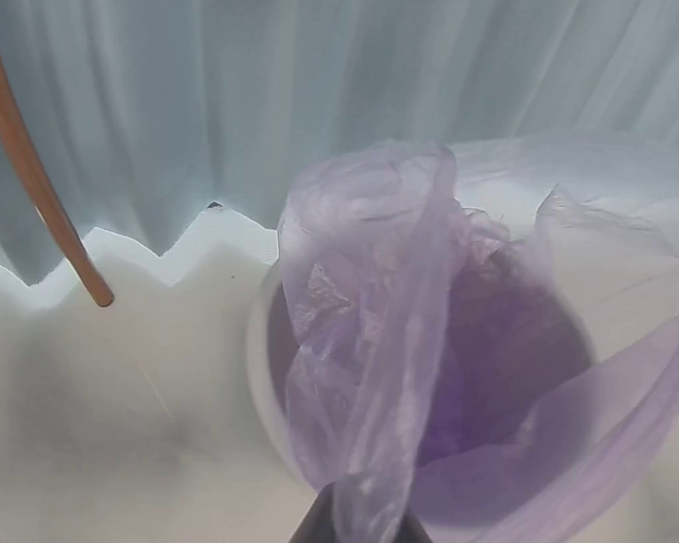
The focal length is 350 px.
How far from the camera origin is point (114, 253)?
0.541 m

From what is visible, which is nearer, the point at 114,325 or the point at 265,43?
the point at 265,43

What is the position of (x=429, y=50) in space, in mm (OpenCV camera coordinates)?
(115, -293, 410)

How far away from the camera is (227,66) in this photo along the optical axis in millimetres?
403

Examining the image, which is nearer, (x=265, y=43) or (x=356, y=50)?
(x=265, y=43)

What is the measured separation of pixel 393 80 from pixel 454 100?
0.187 m

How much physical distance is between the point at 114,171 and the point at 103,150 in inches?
1.29

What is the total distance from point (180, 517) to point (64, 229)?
360 mm

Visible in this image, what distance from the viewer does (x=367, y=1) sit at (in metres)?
0.415

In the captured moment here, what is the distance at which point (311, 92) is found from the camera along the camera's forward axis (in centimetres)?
44.6

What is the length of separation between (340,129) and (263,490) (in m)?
0.542

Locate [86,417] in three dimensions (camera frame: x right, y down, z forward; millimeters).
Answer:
(-317, 175, 353)

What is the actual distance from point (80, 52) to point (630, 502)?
920 millimetres

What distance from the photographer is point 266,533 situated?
0.307m

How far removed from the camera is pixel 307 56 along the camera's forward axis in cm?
39.3

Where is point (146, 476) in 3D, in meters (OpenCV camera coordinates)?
(-0.222, 0.226, 0.323)

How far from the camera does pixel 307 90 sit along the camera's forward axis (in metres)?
0.433

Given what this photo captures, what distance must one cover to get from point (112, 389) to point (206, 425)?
0.138m

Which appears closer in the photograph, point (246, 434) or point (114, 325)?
point (246, 434)

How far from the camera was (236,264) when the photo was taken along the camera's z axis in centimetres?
55.8

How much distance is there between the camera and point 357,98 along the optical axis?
1.706ft
